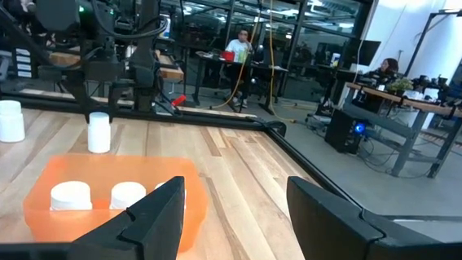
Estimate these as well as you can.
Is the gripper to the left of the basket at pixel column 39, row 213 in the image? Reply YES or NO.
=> NO
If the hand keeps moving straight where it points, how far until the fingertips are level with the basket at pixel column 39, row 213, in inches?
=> 4 inches
